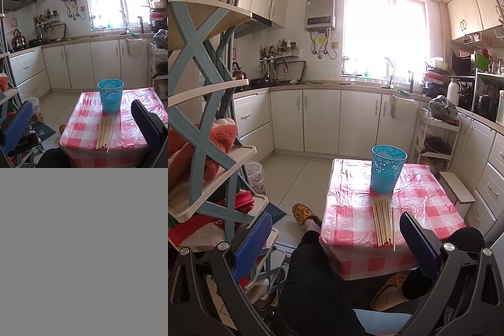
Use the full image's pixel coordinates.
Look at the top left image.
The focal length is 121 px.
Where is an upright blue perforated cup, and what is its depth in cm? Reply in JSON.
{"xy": [110, 95], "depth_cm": 56.3}
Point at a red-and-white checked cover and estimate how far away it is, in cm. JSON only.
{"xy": [131, 133], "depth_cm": 43.4}
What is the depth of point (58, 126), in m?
1.14
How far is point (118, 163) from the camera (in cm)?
37.1
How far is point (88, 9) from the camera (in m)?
1.92
